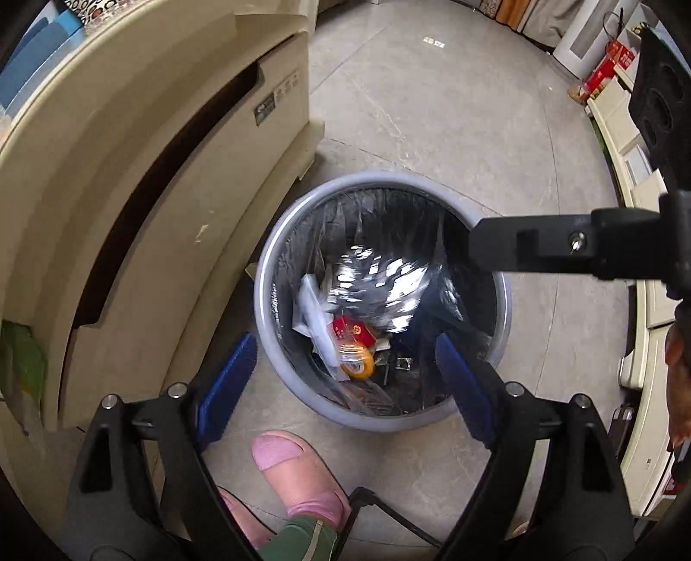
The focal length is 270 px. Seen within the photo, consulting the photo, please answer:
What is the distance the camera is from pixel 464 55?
0.83 m

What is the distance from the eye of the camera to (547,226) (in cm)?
6.5

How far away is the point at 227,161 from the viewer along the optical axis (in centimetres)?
27.2

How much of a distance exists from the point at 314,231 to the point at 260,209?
180 mm

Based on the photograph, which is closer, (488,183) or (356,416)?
(356,416)

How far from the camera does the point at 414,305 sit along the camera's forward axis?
338 millimetres

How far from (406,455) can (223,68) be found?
62.4 centimetres

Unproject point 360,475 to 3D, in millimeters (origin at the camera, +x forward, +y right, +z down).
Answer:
(379, 24, 376)

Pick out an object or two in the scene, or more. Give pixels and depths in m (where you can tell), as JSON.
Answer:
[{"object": "beige cabinet", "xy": [143, 215], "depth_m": 0.184}, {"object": "orange tape roll", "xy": [359, 367]}, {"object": "red packet", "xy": [352, 332]}, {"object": "crumpled silver foil wrapper", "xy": [380, 284]}, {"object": "grey round trash bin", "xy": [503, 301], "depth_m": 0.230}, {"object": "pink slipper", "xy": [298, 471], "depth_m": 0.336}]

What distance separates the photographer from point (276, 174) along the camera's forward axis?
0.41 metres

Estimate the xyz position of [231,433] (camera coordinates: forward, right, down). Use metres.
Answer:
(0.382, -0.209, 0.296)

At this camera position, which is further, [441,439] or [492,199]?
[492,199]

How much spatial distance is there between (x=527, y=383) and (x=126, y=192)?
708 millimetres

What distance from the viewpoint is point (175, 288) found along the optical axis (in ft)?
0.89

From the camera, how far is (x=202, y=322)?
0.35m

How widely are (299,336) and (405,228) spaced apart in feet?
0.57

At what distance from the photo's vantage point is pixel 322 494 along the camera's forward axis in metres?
0.32

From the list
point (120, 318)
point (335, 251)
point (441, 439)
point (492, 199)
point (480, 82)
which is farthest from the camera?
point (480, 82)
